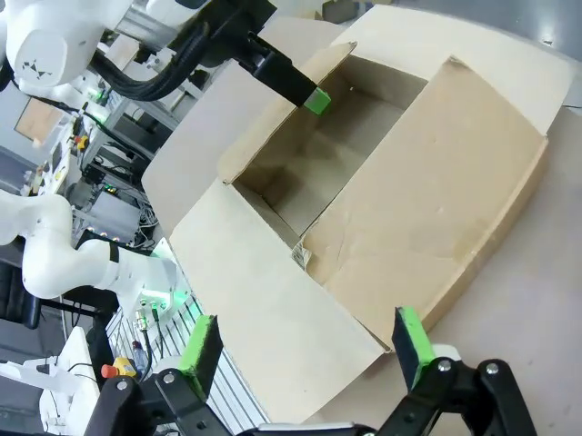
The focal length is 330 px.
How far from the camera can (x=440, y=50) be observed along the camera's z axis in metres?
0.340

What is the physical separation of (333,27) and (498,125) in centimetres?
52.2

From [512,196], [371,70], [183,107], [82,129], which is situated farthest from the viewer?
[183,107]

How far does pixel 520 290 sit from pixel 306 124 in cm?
39.4

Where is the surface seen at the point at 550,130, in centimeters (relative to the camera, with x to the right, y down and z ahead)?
(33.8, -12.4, 32.1)

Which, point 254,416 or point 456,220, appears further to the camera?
point 254,416

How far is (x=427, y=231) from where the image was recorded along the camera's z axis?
255 mm

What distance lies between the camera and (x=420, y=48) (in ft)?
1.171

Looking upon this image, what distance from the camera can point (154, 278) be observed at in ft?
2.453

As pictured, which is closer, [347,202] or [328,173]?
[347,202]

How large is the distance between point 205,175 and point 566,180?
630 millimetres

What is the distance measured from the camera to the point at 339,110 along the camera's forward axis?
0.519 meters

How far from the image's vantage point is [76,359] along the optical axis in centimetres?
78.2

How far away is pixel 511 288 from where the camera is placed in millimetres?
301

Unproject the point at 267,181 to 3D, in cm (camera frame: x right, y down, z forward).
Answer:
(-4.0, -7.3, 54.1)

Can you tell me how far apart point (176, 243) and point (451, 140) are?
386mm

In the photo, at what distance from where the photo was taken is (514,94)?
269mm

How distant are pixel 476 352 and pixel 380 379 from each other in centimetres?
11.4

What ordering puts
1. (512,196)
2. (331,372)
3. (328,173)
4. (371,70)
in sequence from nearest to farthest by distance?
1. (512,196)
2. (331,372)
3. (371,70)
4. (328,173)

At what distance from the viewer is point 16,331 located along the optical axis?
2.612m

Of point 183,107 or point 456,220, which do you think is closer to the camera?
point 456,220

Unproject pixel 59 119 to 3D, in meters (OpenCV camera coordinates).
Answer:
(-1.898, -0.864, 2.115)

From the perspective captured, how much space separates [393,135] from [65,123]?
2908mm
